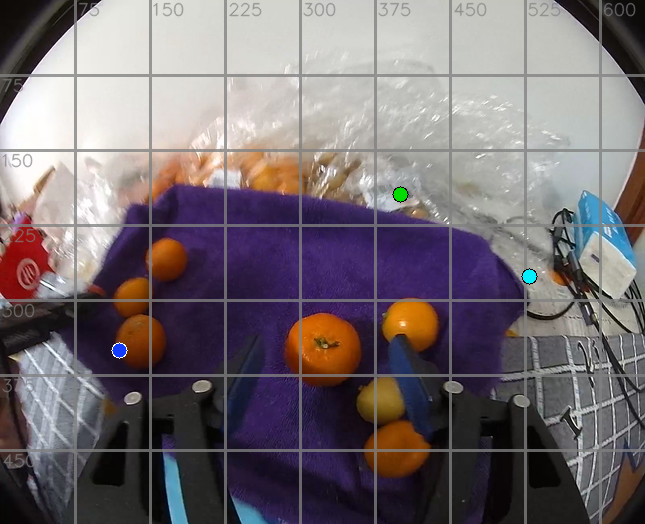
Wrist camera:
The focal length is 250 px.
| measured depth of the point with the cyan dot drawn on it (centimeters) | 18 |
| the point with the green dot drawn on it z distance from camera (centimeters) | 20 |
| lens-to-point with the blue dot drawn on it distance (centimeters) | 13 |
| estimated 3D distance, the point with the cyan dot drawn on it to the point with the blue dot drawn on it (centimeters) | 35 |
